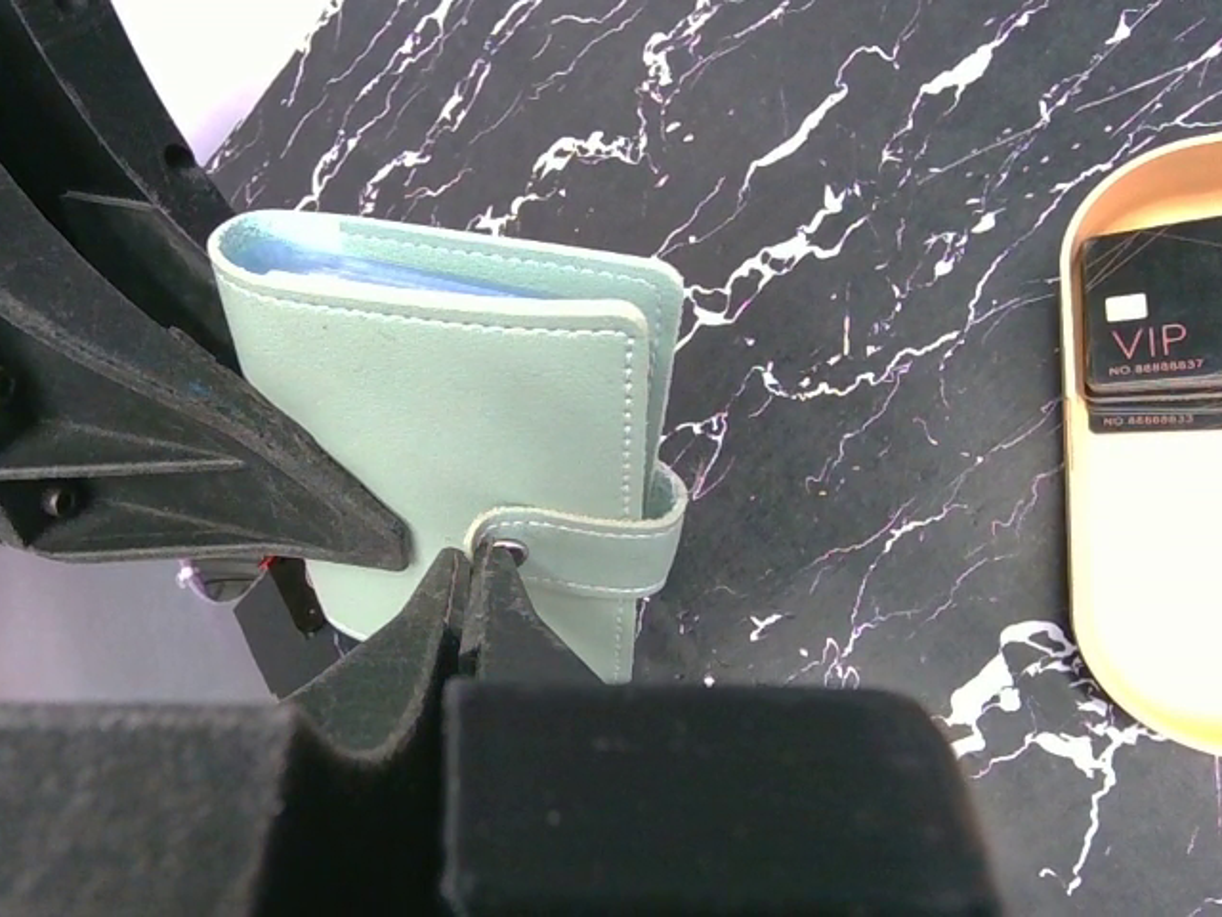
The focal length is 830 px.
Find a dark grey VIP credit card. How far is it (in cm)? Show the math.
Position in the image: (1201, 287)
Edges: (1199, 221), (1210, 396)
Size in pixels = √((1210 − 1199)² + (396 − 221)²) = 175 px
True size ≈ 5.8 cm
Depth = focal length × true size ÷ size in pixels = 830 × 5.8 ÷ 175 = 27.5 cm
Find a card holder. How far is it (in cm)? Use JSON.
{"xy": [464, 352], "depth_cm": 12.5}
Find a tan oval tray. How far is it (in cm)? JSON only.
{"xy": [1196, 505], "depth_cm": 27.6}
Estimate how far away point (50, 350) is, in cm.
14.5
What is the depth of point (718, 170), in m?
0.394
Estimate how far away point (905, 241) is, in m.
0.343
